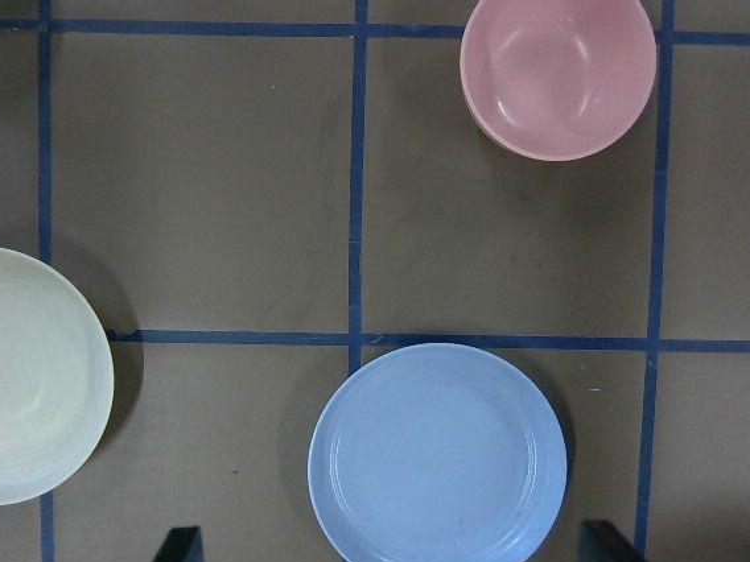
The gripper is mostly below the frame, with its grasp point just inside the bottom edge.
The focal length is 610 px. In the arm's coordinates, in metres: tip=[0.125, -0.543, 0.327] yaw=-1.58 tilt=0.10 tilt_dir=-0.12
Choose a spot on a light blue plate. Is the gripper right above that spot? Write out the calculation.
Light blue plate: at (436, 470)
Where the gripper would land: (356, 389)
Gap right in the image ≈ 0.065 m
Gap up in the image ≈ -0.069 m
Image right, in the arm's axes = (cos(yaw), sin(yaw)) = (cos(-1.58), sin(-1.58)) = (-0.009, -1.000)
Image up, in the arm's axes = (-sin(yaw), cos(yaw)) = (1.000, -0.009)
Move = gap right * image right + gap up * image up = 0.065 * (-0.009, -1.000) + (-0.069) * (1.000, -0.009) = (-0.070, -0.064) m
Goal = tip + move = (0.125, -0.543) + (-0.070, -0.064) = (0.055, -0.607) m
Length of the move = sqrt((-0.070)^2 + (-0.064)^2) = 0.095 m
Lined up (within 0.02 m)? 0.095 >= 0.02, so no
